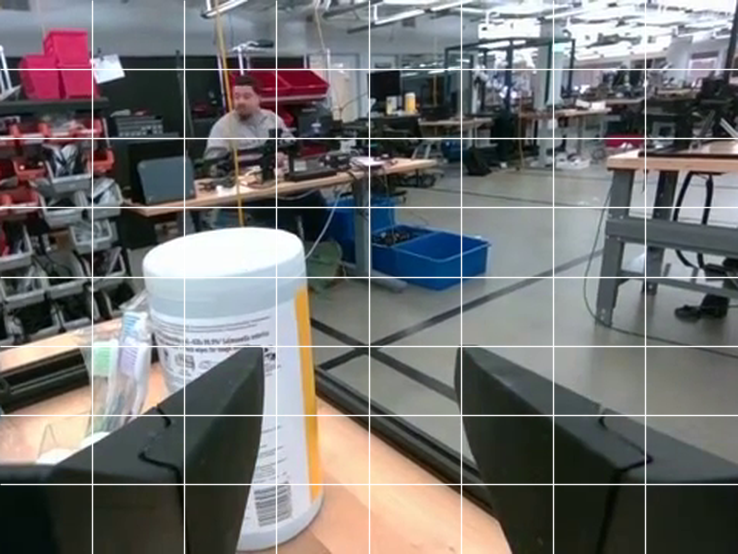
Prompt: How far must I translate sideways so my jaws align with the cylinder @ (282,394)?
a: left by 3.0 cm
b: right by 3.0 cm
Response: a

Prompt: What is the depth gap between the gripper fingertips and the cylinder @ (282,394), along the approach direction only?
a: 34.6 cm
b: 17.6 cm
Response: b

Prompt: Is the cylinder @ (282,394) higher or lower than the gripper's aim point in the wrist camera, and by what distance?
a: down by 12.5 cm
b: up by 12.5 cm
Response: a

